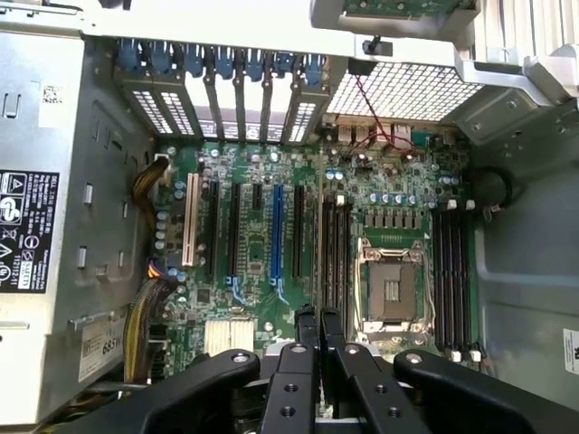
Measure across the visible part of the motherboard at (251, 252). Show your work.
True size ≈ 27.2 cm
Endpoints: (153, 261), (433, 238)
Apparent size = √((433 - 153)² + (261 - 238)²) = 281 px
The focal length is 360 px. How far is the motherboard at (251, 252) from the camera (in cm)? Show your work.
Distance from the camera = focal length · true size / apparent size = 360 · 27.2 / 281 = 34.8 cm
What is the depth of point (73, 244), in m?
0.200
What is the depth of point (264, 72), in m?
0.248
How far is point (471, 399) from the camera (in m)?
0.085
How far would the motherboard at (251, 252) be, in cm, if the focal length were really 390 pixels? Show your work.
Distance from the camera = focal length · true size / apparent size = 390 · 27.2 / 281 = 37.8 cm
